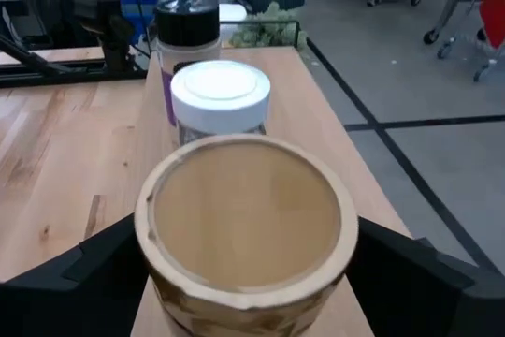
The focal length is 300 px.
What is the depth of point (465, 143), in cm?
183.9
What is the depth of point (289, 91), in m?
0.337
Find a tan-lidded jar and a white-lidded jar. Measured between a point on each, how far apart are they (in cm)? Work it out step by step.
Tan-lidded jar: at (247, 221), depth ≈ 9.2 cm
White-lidded jar: at (220, 88), depth ≈ 13.2 cm
Difference across the image ≈ 5.2 cm
Depth difference = 13.2 - 9.2 = 4.0 cm
Distance = √(difference across the image² + depth difference²) = √(5.2² + 4.0²) = 6.6 cm
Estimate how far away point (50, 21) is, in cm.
241.0
